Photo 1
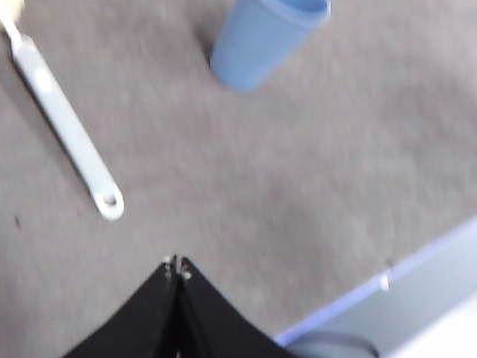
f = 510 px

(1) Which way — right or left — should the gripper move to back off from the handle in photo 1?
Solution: right
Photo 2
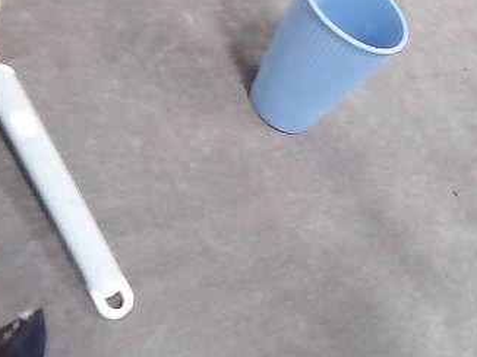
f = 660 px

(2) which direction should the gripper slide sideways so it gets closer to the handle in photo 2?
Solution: left
